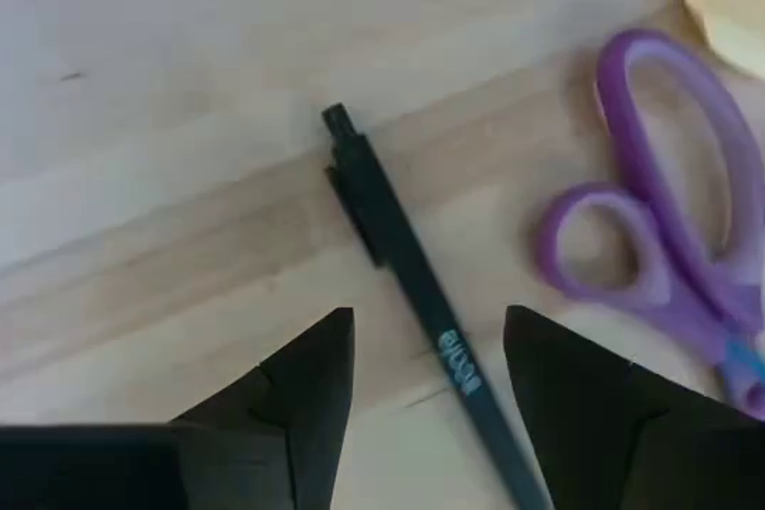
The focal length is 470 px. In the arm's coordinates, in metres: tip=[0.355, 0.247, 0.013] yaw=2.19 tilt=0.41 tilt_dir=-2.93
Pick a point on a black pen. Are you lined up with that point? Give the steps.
Black pen: pixel (401, 269)
Where the gripper would land: (422, 323)
Gap right in the image ≈ -0.006 m
Gap up in the image ≈ 0.015 m
Image right, in the arm's axes = (cos(yaw), sin(yaw)) = (cos(2.19), sin(2.19)) = (-0.580, 0.814)
Image up, in the arm's axes = (-sin(yaw), cos(yaw)) = (-0.814, -0.580)
Move = gap right × image right + gap up × image up = -0.006 × (-0.580, 0.814) + 0.015 × (-0.814, -0.580) = (-0.009, -0.014) m
New position = tip + move = (0.355, 0.247) + (-0.009, -0.014) = (0.346, 0.233) m
Distance to move = √((-0.009)² + (-0.014)²) = 0.017 m
Lined up (within 0.02 m)? 0.017 < 0.02, so yes
